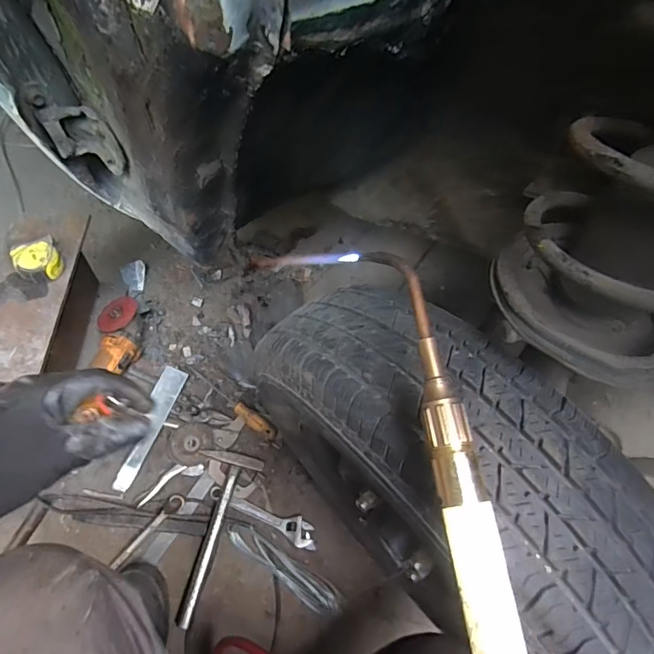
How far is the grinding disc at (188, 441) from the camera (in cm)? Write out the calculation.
Edge pixels: (169, 444), (213, 444)
Physical span across the line of sight ≈ 8.3 cm
Span in pixels = 213 - 169 = 44 px
Focal length ≈ 470 px
Depth = focal length × physical span / span in pixels = 470 × 8.3 / 44 = 88.7 cm
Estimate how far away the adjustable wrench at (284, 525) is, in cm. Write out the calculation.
Edge pixels: (212, 490), (315, 550)
Physical span across the line of sight ≈ 21.2 cm
Span in pixels = √((315 - 212)² + (550 - 490)²) = 119 px
Depth = focal length × physical span / span in pixels = 470 × 21.2 / 119 = 83.7 cm
